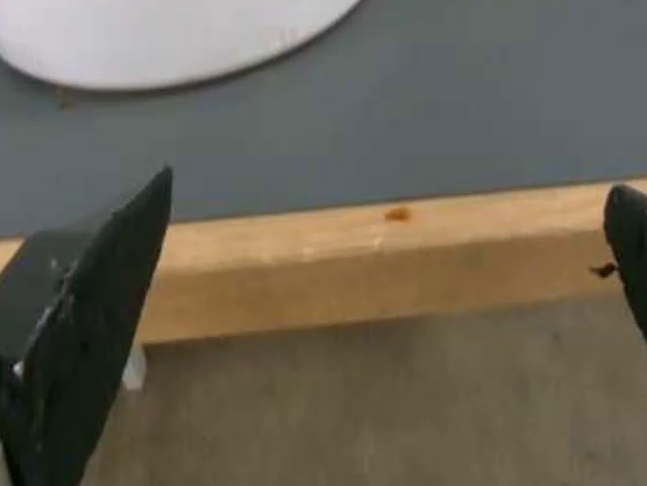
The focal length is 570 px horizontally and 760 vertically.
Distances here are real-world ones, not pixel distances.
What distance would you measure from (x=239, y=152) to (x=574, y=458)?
92.4 cm

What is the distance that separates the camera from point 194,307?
0.166m

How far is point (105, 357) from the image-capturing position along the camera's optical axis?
0.101m

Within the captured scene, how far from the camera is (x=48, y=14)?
0.188m

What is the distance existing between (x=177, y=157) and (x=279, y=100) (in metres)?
0.039

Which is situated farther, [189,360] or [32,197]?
[189,360]

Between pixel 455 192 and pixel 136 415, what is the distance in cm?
102.3

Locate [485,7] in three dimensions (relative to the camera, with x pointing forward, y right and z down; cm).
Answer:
(23.1, 6.8, -7.4)

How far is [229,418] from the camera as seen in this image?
3.471 ft

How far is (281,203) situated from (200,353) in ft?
3.368

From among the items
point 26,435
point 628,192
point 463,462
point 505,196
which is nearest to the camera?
point 26,435

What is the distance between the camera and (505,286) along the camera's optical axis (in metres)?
0.167

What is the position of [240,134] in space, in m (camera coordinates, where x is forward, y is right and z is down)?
(0.189, -0.028, -0.027)

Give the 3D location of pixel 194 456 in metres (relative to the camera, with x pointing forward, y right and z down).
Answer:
(1.020, -0.225, 0.280)

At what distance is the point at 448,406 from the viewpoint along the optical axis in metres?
1.021

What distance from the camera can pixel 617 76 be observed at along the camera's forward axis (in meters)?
0.195

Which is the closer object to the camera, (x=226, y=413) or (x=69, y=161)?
(x=69, y=161)

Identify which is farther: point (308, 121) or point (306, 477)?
point (306, 477)

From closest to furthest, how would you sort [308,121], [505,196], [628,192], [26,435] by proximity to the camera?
[26,435] < [628,192] < [505,196] < [308,121]

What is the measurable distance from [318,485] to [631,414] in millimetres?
549

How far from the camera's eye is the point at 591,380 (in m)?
1.024

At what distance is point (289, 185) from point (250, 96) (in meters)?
0.042

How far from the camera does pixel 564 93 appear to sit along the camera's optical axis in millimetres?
191
